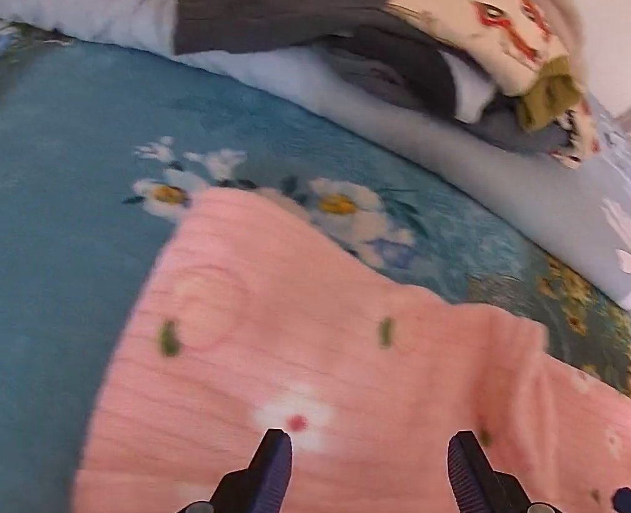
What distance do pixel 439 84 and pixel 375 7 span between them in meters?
0.093

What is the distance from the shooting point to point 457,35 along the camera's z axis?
0.273 meters

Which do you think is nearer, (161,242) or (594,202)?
(161,242)

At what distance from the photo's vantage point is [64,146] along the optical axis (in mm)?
255

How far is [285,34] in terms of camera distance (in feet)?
0.973

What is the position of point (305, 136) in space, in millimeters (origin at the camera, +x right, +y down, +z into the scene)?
(-12, -112, 346)

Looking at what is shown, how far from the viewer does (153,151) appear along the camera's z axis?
11.16 inches

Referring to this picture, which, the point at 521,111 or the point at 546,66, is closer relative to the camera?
the point at 546,66

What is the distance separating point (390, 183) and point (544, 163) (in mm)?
247

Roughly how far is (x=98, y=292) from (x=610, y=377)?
526 millimetres

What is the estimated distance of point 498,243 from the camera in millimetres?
374

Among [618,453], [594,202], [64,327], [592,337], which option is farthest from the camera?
[594,202]

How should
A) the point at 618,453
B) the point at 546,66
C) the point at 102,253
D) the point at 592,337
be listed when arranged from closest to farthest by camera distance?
the point at 102,253 → the point at 618,453 → the point at 546,66 → the point at 592,337

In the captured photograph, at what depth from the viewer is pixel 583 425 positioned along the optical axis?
0.839 ft

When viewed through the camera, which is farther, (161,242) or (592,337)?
(592,337)

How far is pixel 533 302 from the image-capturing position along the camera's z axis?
1.152 feet

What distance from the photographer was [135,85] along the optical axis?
311 millimetres

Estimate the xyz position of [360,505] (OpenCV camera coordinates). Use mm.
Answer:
(20, 122, 160)

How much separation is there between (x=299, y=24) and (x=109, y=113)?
0.174m

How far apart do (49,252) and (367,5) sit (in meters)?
0.309

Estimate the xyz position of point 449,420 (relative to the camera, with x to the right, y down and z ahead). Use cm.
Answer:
(7.9, 9.6, 20.2)

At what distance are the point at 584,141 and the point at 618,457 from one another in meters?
0.388

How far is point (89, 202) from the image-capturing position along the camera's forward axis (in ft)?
0.796
